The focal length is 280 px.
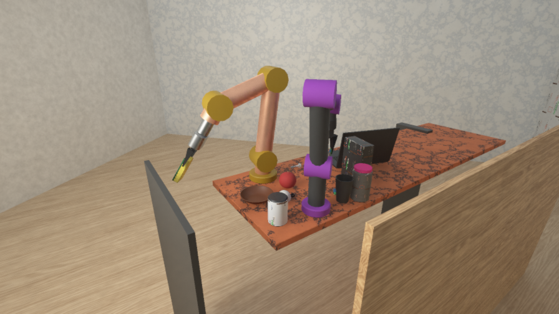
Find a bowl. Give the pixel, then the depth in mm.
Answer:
(256,194), 1236 mm

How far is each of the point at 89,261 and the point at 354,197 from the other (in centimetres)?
211.6

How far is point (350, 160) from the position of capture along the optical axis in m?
1.321

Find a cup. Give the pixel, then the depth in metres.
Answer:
(343, 187), 1.142 metres

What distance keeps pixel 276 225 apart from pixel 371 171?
0.452 metres

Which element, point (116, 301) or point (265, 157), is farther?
point (116, 301)

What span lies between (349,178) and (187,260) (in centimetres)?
71.5

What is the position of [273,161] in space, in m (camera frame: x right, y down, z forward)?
(-0.028, 0.019, 1.324)

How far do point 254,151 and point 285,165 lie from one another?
10.33 inches

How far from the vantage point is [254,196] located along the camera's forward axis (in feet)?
4.005

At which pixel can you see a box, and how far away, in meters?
(355, 154), 1.277 meters

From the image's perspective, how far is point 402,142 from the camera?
6.288 feet

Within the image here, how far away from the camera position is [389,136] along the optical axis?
149.2cm

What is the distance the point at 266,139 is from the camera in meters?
1.288

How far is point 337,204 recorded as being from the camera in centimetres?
117.0

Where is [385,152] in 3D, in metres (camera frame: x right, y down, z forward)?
(0.596, -0.023, 1.552)

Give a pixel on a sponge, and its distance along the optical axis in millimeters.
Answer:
(182,170), 1182 millimeters

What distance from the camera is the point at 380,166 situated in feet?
5.036

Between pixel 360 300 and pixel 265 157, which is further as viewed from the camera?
pixel 265 157

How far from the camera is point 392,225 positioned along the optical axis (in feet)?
1.929

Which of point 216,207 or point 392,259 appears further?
point 216,207
